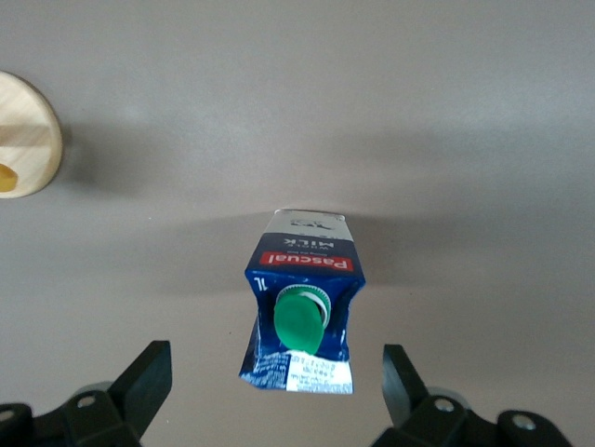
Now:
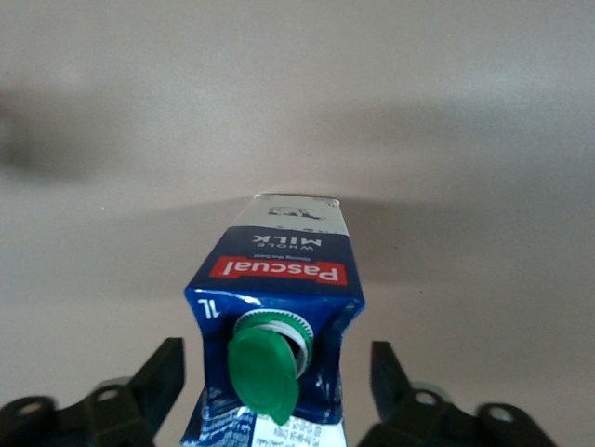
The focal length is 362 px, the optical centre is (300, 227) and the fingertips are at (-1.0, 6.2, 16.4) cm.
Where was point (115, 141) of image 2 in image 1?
[164, 164]
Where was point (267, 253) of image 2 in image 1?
[296, 250]
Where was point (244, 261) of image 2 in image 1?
[281, 254]
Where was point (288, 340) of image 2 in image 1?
[315, 303]
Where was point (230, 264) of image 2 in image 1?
[272, 257]
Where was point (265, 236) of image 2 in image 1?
[292, 239]
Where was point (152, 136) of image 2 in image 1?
[194, 161]
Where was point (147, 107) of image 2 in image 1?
[191, 138]
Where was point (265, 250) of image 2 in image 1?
[294, 248]
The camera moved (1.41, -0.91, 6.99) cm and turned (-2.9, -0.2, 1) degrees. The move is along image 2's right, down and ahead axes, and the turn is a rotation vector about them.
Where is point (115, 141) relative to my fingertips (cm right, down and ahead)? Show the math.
Same point in image 1: (164, 164)
Lens distortion: small
Without the rotation = (164, 164) rotated by (2.9, 0.2, -1) degrees = (163, 147)
Parallax in x = 163 - 115 = 48 px
Pixels from centre = 163 - 300 = -137 px
Depth = (focal length * move right - pixels from centre * move ahead) / parallax = (362 * 1.41 - (-137) * 6.99) / 48 = (510.42 - (-957.63)) / 48 = 1468.05 / 48 = 30.6 cm
Right of the camera ≈ -15.8 cm
Down from the camera ≈ -7.4 cm
Offset = (right, down, depth) - fingertips = (-15.8, -7.4, 30.6) - (-1.0, 6.2, 16.4) = (-14.8, -13.6, 14.2) cm
Would closing now pinch that exact spot? no
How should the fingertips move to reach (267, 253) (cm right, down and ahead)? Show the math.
Same point in image 1: (296, 250)
Lens distortion: small
Without the rotation = (296, 250) rotated by (2.9, 0.2, -1) degrees = (298, 232)
Parallax in x = 298 - 267 = 31 px
Pixels from centre = 298 - 300 = -2 px
Depth = (focal length * move right - pixels from centre * move ahead) / parallax = (362 * 1.41 - (-2) * 6.99) / 31 = (510.42 - (-13.98)) / 31 = 524.4 / 31 = 16.9 cm
Right of the camera = (x - centre x) * depth / focal length = (267 - 300) * 16.9 / 362 = -1.5 cm
Down from the camera = (y - centre y) * depth / focal length = (253 - 227) * 16.9 / 362 = 1.2 cm
Offset = (right, down, depth) - fingertips = (-1.5, 1.2, 16.9) - (-1.0, 6.2, 16.4) = (-0.5, -5.0, 0.5) cm
Would closing now pinch that exact spot? no
